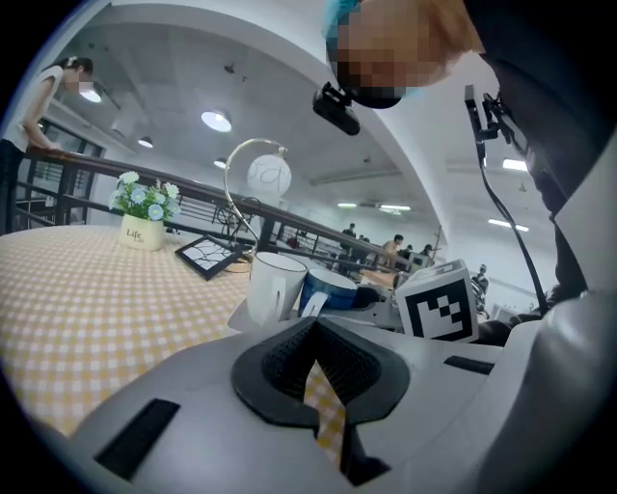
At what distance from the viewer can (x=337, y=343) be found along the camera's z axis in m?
0.074

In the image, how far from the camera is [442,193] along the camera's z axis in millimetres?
2485

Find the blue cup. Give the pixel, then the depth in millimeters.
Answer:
[329,288], 175 millimeters

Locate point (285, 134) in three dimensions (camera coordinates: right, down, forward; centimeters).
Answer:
(-61.3, -272.6, 304.4)

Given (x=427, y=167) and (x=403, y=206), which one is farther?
(x=403, y=206)

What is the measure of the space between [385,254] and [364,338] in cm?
170.2

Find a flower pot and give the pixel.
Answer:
(142,230)

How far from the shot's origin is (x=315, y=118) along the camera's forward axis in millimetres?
2317

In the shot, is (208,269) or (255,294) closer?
(255,294)

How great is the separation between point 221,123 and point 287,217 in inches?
84.37

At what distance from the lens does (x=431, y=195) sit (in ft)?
6.640

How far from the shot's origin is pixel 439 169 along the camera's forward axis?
2.186 meters

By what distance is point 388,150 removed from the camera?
1.382 metres

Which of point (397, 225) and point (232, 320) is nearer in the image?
point (232, 320)

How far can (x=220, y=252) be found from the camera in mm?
328

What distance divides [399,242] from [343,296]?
3457 mm

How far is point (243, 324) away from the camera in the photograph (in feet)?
0.561

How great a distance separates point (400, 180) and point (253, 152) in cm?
437.3

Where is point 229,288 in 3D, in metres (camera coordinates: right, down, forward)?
(-0.165, 0.088, 0.269)

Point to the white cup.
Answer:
(272, 287)
